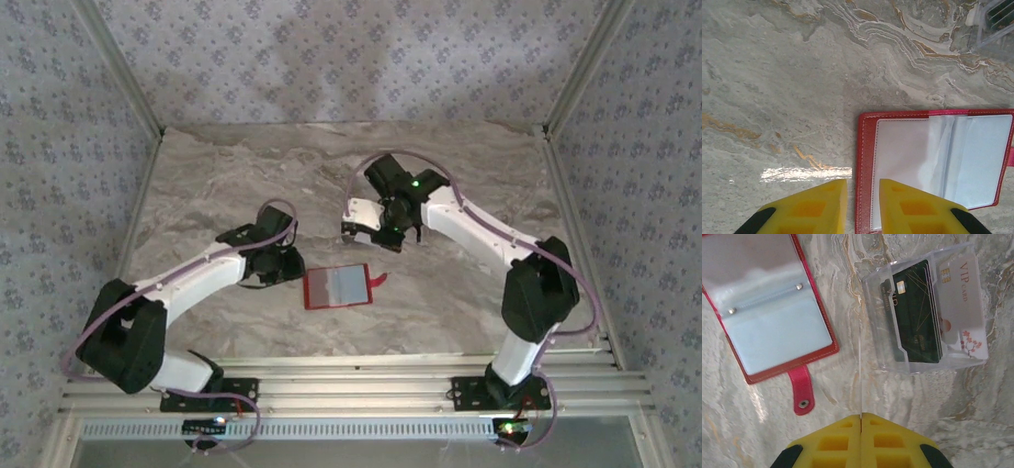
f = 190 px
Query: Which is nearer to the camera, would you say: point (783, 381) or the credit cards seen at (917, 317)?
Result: the credit cards seen at (917, 317)
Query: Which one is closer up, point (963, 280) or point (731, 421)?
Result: point (963, 280)
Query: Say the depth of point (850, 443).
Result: 0.065 meters
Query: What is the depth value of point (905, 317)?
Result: 0.186 meters
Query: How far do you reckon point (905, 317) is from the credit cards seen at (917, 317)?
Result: 0.014 meters
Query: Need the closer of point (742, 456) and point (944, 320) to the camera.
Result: point (944, 320)
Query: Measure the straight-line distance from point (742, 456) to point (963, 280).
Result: 0.290 meters
